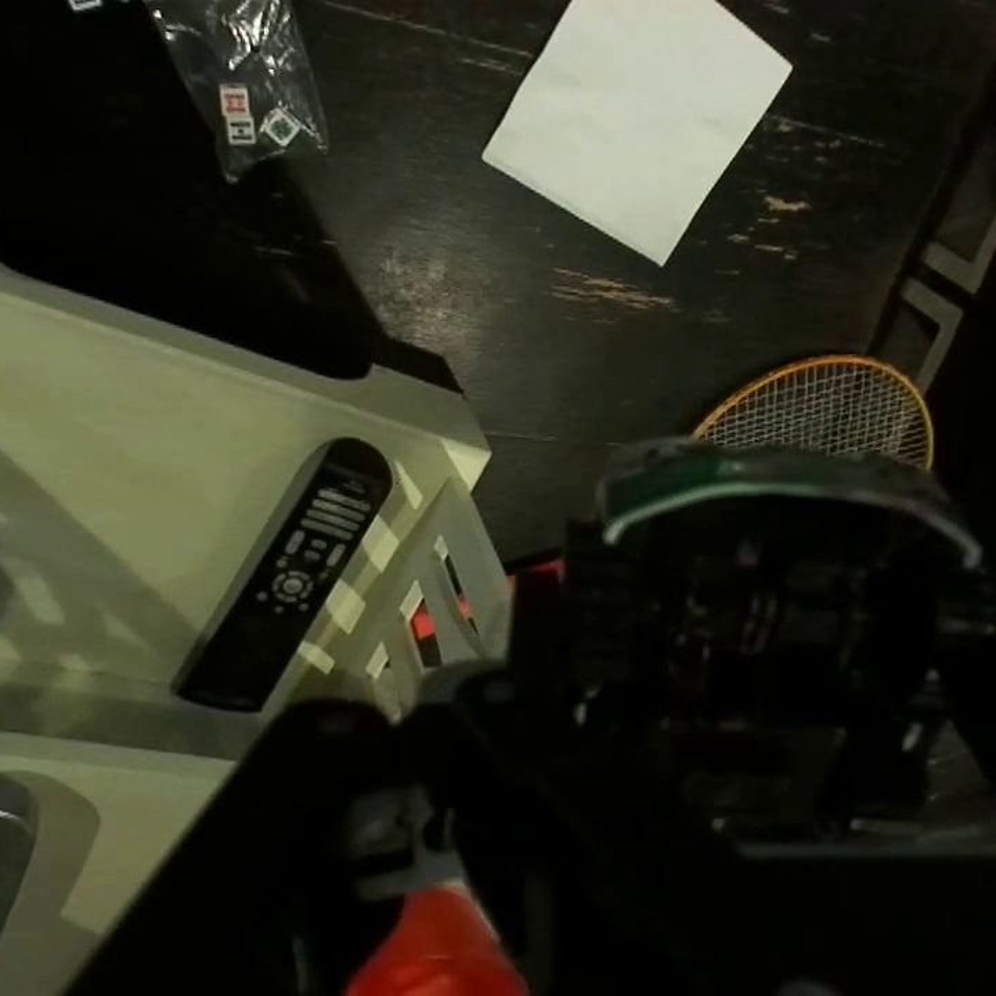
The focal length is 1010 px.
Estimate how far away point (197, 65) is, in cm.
61.0
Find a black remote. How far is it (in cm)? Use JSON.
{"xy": [242, 659], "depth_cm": 73.7}
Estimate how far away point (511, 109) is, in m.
0.684
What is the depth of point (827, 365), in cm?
87.7
